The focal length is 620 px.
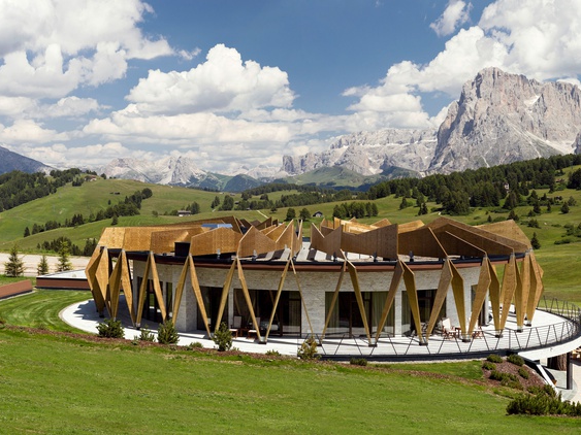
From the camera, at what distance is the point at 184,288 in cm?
4410

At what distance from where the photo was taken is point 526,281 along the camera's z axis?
4480 cm

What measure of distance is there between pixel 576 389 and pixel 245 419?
25.7 meters

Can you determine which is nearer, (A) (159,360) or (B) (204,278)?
(A) (159,360)

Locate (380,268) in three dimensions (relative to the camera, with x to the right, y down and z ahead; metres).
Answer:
(5.84, 3.33, 40.03)

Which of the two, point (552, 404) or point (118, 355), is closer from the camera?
point (552, 404)

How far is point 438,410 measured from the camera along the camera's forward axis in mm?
23068

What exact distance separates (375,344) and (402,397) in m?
13.4

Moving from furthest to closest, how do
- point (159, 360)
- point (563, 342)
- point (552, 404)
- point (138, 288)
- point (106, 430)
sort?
point (138, 288) → point (563, 342) → point (159, 360) → point (552, 404) → point (106, 430)

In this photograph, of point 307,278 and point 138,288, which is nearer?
point 307,278

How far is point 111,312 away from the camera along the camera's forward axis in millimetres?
46741

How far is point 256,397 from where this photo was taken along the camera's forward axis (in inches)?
902

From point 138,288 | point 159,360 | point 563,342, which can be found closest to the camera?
point 159,360

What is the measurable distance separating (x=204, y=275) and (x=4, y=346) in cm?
1747

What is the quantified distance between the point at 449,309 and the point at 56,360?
26.9m

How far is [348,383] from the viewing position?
88.3 ft

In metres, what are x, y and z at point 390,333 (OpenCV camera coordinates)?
(6.73, 7.82, 41.38)

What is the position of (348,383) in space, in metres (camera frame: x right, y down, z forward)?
(2.52, 7.24, 26.91)

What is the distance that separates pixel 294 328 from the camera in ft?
137

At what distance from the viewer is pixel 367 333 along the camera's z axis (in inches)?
1533

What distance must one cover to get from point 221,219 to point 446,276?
32.3 m

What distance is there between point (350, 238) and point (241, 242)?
815 cm

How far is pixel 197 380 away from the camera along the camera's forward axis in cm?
2496
